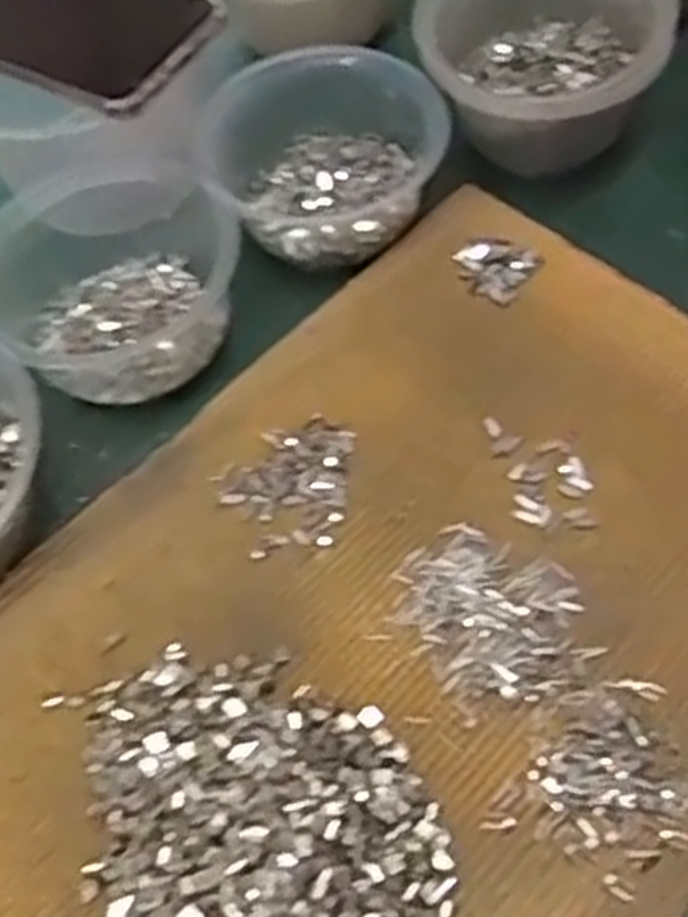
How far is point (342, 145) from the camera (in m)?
0.483
